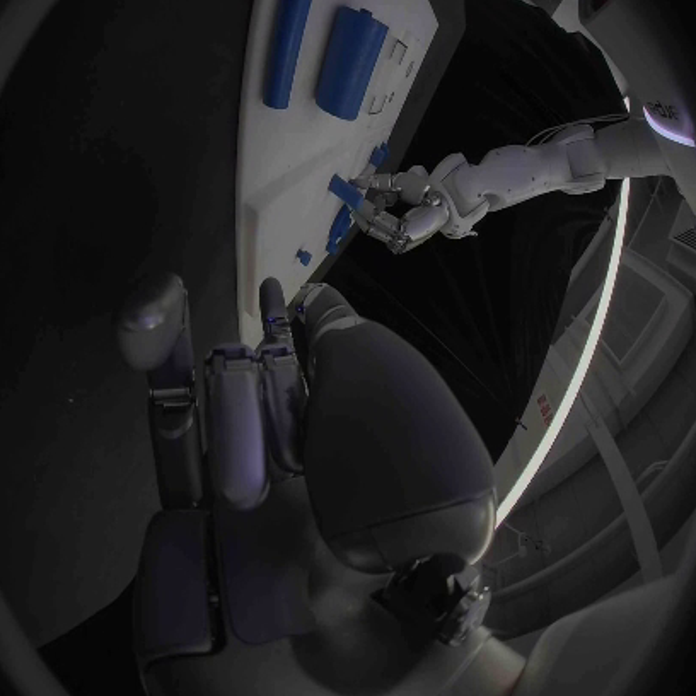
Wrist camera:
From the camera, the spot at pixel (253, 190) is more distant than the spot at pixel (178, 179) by 1.8 inches.
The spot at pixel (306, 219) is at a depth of 8.6 inches.
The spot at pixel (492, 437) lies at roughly 42.7 inches from the camera.
